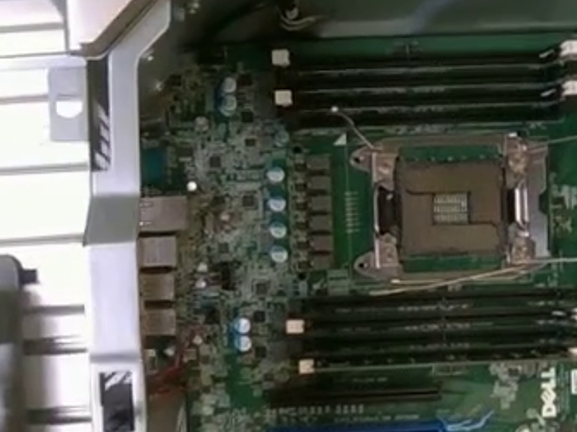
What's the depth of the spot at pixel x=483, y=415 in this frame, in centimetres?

36.2 centimetres

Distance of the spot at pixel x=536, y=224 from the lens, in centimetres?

36.3 centimetres

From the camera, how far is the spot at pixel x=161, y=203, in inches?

12.8 inches

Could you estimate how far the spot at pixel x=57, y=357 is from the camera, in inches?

14.2 inches

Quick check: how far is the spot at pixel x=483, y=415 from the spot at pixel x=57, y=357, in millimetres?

232 millimetres

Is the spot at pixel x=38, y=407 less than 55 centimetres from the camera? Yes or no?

Yes

